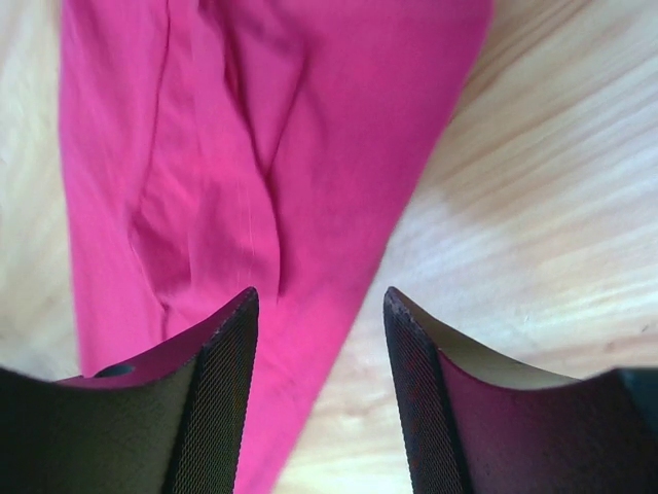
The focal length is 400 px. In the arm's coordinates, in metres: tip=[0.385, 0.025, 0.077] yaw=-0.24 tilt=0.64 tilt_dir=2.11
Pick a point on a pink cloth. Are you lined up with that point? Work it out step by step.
Pink cloth: pixel (248, 139)
Where the gripper would land if lowered vertically: (379, 241)
Offset right in the picture ≈ -0.066 m
Offset up in the picture ≈ 0.047 m
Picture right, in the arm's axes = (cos(yaw), sin(yaw)) = (cos(-0.24), sin(-0.24)) = (0.971, -0.238)
Picture up, in the arm's axes = (-sin(yaw), cos(yaw)) = (0.238, 0.971)
Move = offset right · picture right + offset up · picture up = -0.066 · (0.971, -0.238) + 0.047 · (0.238, 0.971) = (-0.053, 0.061) m
Target = tip + move = (0.385, 0.025) + (-0.053, 0.061) = (0.332, 0.086) m
Length of the move = √((-0.053)² + 0.061²) = 0.081 m
Lined up (within 0.02 m)? 0.081 ≥ 0.02, so no
